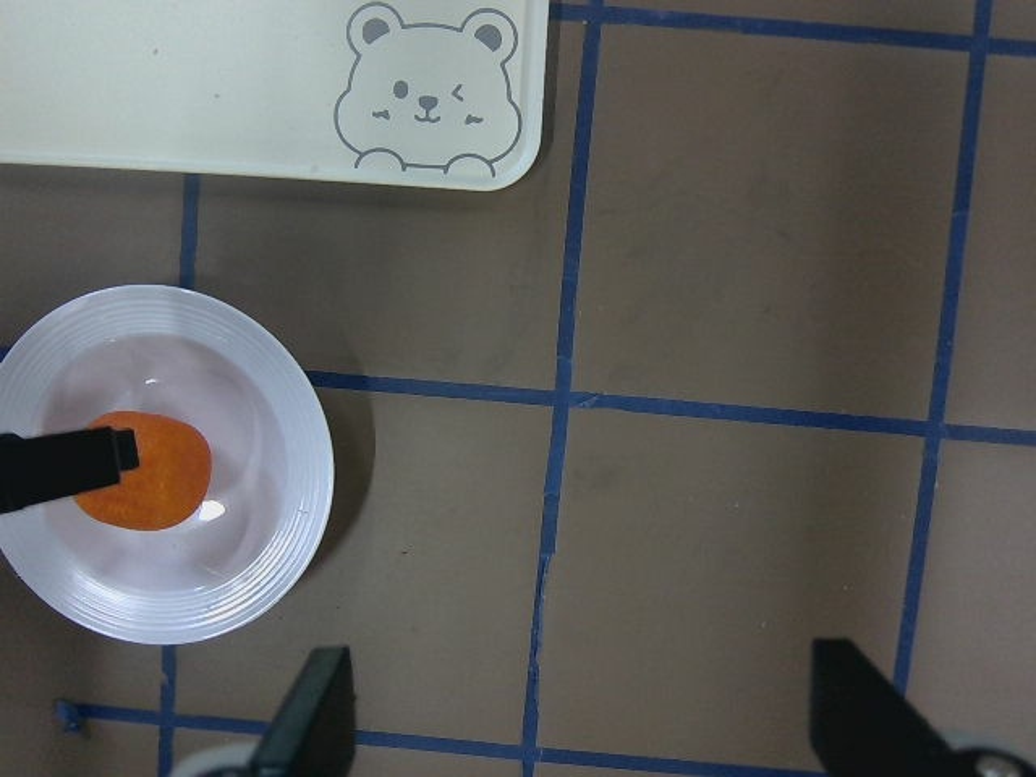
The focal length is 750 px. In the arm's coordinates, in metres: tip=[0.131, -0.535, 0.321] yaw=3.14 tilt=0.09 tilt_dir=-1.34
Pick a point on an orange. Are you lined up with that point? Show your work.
Orange: pixel (159, 494)
Where the gripper would land: (553, 466)
Offset right in the picture ≈ -0.225 m
Offset up in the picture ≈ -0.003 m
Picture right, in the arm's axes = (cos(yaw), sin(yaw)) = (cos(3.14), sin(3.14)) = (-1.000, 0.002)
Picture up, in the arm's axes = (-sin(yaw), cos(yaw)) = (-0.002, -1.000)
Move = offset right × picture right + offset up × picture up = -0.225 × (-1.000, 0.002) + (-0.003) × (-0.002, -1.000) = (0.225, 0.003) m
Target = tip + move = (0.131, -0.535) + (0.225, 0.003) = (0.356, -0.532) m
Length of the move = √(0.225² + 0.003²) = 0.225 m
Lined up (within 0.02 m)? 0.225 ≥ 0.02, so no
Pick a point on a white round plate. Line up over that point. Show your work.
White round plate: pixel (170, 352)
Where the gripper would land: (553, 466)
Offset right in the picture ≈ -0.235 m
Offset up in the picture ≈ 0.079 m
Picture right, in the arm's axes = (cos(yaw), sin(yaw)) = (cos(3.14), sin(3.14)) = (-1.000, 0.002)
Picture up, in the arm's axes = (-sin(yaw), cos(yaw)) = (-0.002, -1.000)
Move = offset right × picture right + offset up × picture up = -0.235 × (-1.000, 0.002) + 0.079 × (-0.002, -1.000) = (0.235, -0.079) m
Target = tip + move = (0.131, -0.535) + (0.235, -0.079) = (0.366, -0.614) m
Length of the move = √(0.235² + (-0.079)²) = 0.248 m
Lined up to begin with (within 0.02 m)? 0.248 ≥ 0.02, so no
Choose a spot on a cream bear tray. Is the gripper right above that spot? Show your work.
Cream bear tray: pixel (411, 93)
Where the gripper would land: (553, 466)
Offset right in the picture ≈ -0.083 m
Offset up in the picture ≈ 0.236 m
Picture right, in the arm's axes = (cos(yaw), sin(yaw)) = (cos(3.14), sin(3.14)) = (-1.000, 0.002)
Picture up, in the arm's axes = (-sin(yaw), cos(yaw)) = (-0.002, -1.000)
Move = offset right × picture right + offset up × picture up = -0.083 × (-1.000, 0.002) + 0.236 × (-0.002, -1.000) = (0.083, -0.236) m
Target = tip + move = (0.131, -0.535) + (0.083, -0.236) = (0.214, -0.771) m
Length of the move = √(0.083² + (-0.236)²) = 0.250 m
Lined up (within 0.02 m)? 0.250 ≥ 0.02, so no
